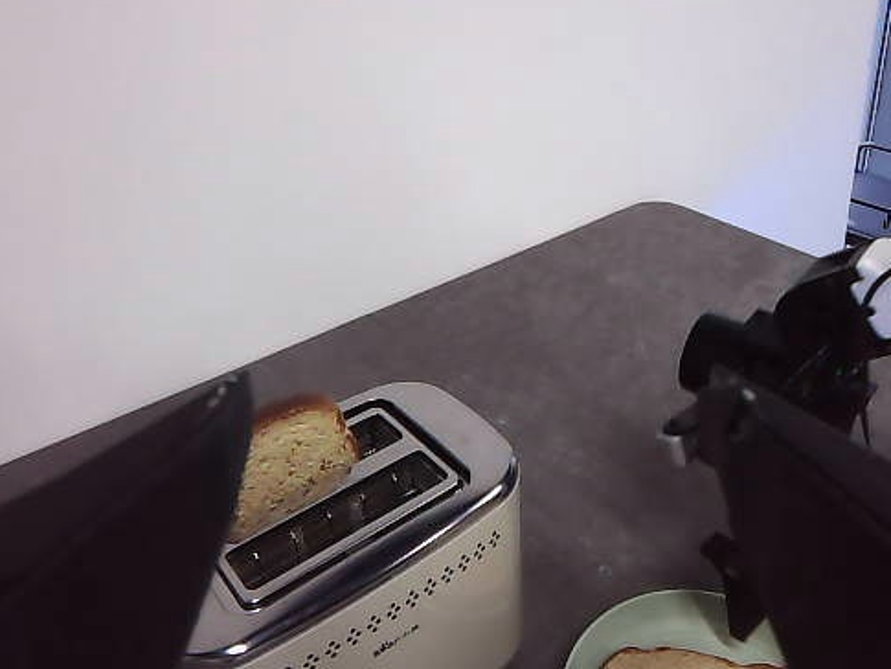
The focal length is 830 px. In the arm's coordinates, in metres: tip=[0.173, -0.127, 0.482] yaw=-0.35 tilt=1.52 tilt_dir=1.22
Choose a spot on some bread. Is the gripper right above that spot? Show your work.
Bread: pixel (304, 453)
Going straight down, the gripper lands: below the image
Offset right in the image ≈ -0.126 m
Offset up in the image ≈ 0.328 m
Image right, in the arm's axes = (cos(yaw), sin(yaw)) = (cos(-0.35), sin(-0.35)) = (0.939, -0.343)
Image up, in the arm's axes = (-sin(yaw), cos(yaw)) = (0.343, 0.939)
Move = offset right * image right + offset up * image up = -0.126 * (0.939, -0.343) + 0.328 * (0.343, 0.939) = (-0.006, 0.351) m
Goal = tip + move = (0.173, -0.127) + (-0.006, 0.351) = (0.167, 0.224) m
Length of the move = sqrt((-0.006)^2 + 0.351^2) = 0.351 m
Lined up (within 0.02 m)? 0.351 >= 0.02, so no
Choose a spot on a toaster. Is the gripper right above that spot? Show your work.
Toaster: pixel (397, 572)
Going straight down, the gripper lands: below the image
Offset right in the image ≈ -0.061 m
Offset up in the image ≈ 0.254 m
Image right, in the arm's axes = (cos(yaw), sin(yaw)) = (cos(-0.35), sin(-0.35)) = (0.939, -0.343)
Image up, in the arm's axes = (-sin(yaw), cos(yaw)) = (0.343, 0.939)
Move = offset right * image right + offset up * image up = -0.061 * (0.939, -0.343) + 0.254 * (0.343, 0.939) = (0.030, 0.259) m
Goal = tip + move = (0.173, -0.127) + (0.030, 0.259) = (0.203, 0.132) m
Length of the move = sqrt(0.030^2 + 0.259^2) = 0.261 m
Lined up (within 0.02 m)? 0.261 >= 0.02, so no
